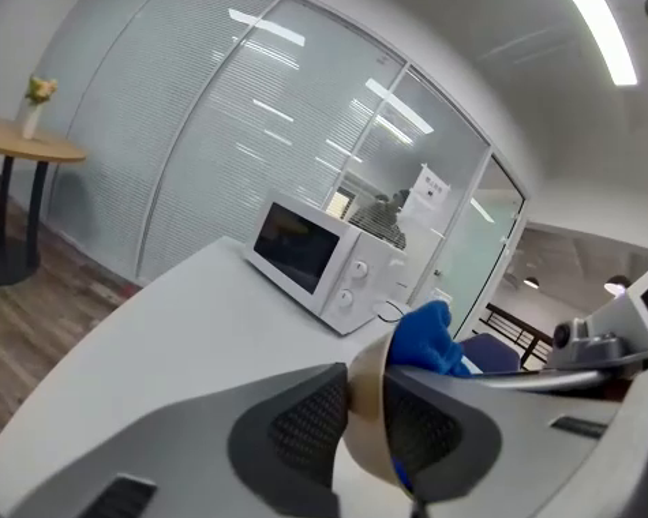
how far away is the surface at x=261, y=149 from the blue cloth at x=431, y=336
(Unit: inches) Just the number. 55
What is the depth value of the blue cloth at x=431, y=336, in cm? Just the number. 10
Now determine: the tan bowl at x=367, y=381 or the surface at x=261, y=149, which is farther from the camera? surface at x=261, y=149
